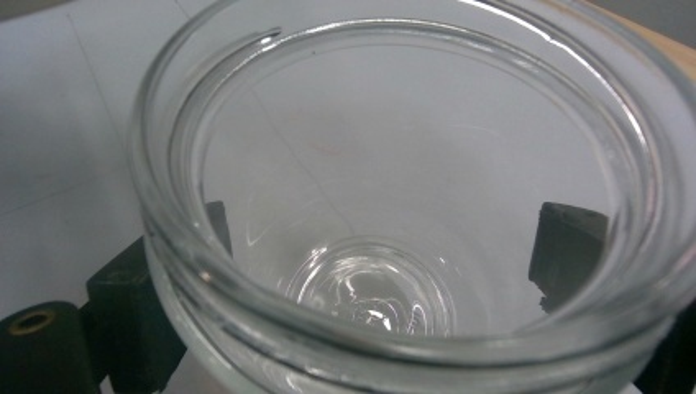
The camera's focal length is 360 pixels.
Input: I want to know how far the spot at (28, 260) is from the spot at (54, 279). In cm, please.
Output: They're about 2.2cm apart.
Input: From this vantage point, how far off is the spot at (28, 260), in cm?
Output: Around 18.8cm.
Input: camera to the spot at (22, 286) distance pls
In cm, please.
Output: That's 17.9cm.
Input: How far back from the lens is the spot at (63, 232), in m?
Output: Somewhere near 0.198m.
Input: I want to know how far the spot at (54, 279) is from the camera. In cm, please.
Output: Approximately 18.2cm.
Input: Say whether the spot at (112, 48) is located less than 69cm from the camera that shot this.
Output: yes
